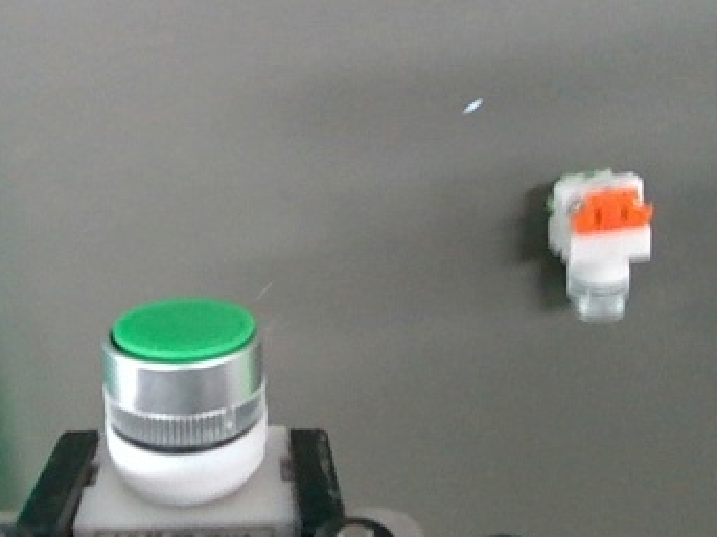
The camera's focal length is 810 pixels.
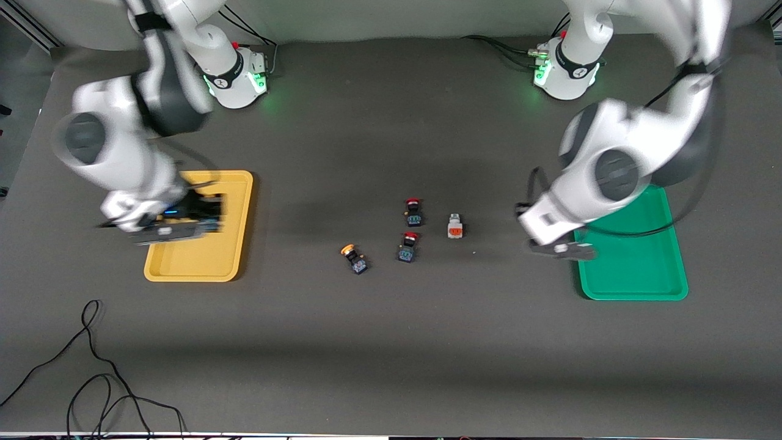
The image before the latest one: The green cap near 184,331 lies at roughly 141 mm from the camera.
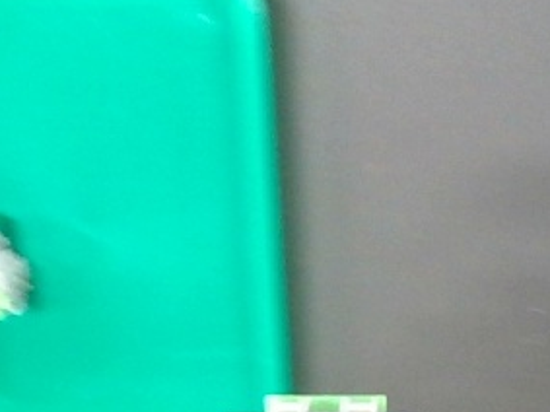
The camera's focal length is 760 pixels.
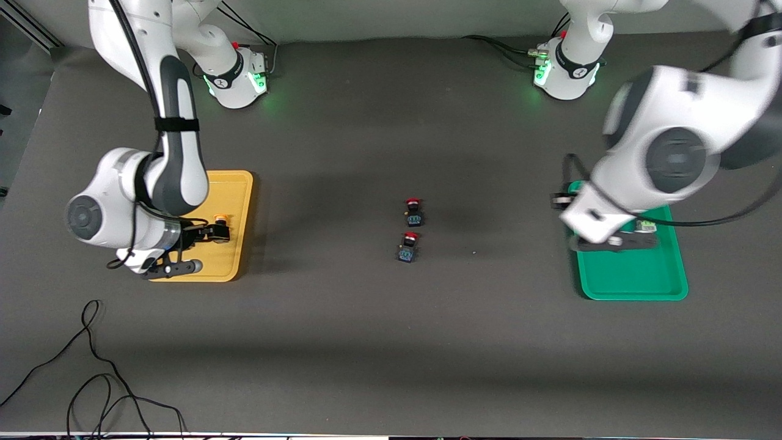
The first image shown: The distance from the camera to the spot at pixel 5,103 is 343 mm.
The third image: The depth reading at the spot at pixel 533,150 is 417 mm.
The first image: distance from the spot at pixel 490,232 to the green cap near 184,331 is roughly 276 mm
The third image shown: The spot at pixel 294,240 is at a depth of 469 mm.
